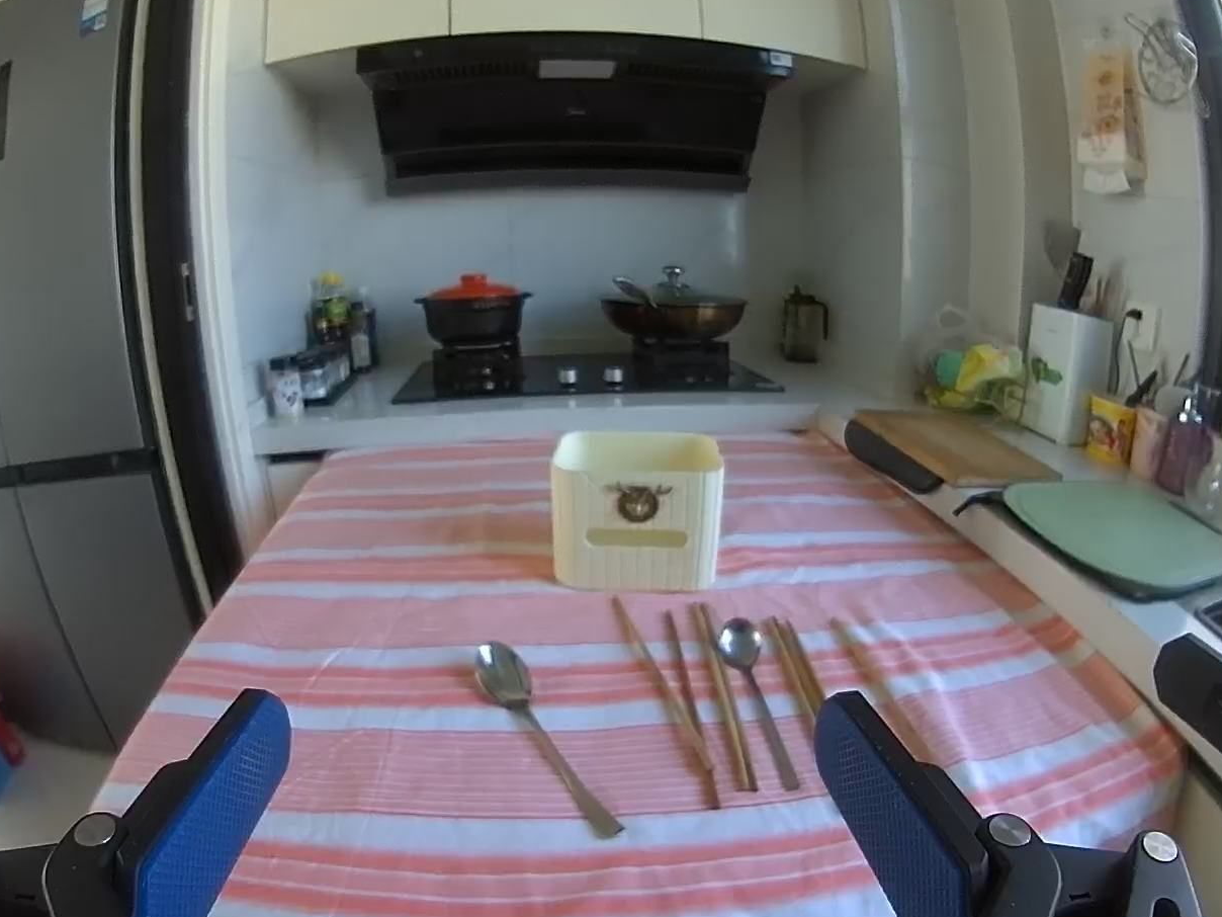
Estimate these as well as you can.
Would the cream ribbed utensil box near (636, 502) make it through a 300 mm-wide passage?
yes
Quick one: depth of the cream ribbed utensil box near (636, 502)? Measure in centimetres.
56.2 cm
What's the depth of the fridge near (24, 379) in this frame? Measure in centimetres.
87.2 cm
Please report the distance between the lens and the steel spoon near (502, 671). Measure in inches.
18.2 in
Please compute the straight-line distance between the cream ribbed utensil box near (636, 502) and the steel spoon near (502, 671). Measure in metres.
0.200 m
